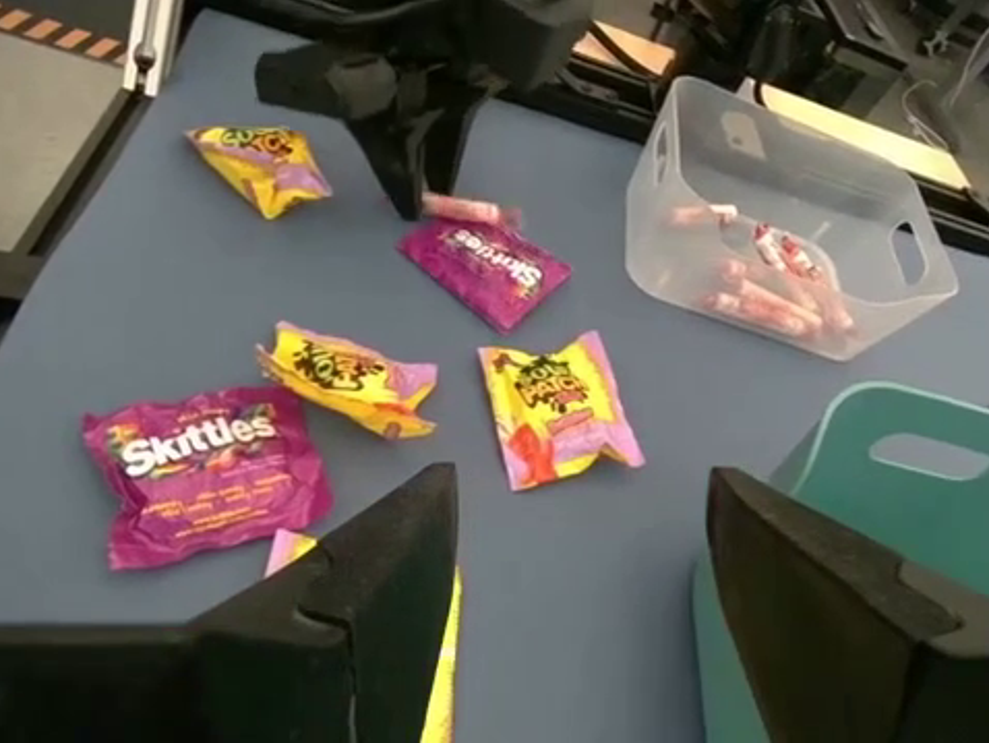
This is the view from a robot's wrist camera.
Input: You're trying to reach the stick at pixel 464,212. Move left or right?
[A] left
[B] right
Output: A
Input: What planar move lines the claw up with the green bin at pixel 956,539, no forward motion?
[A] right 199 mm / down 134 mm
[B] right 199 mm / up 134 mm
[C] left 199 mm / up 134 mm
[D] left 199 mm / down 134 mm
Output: A
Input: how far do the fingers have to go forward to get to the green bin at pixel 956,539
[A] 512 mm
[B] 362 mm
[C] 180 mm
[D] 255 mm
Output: C
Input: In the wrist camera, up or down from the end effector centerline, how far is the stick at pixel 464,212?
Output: Up 4 mm
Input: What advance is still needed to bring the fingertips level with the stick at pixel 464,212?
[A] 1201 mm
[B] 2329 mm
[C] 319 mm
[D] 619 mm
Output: C
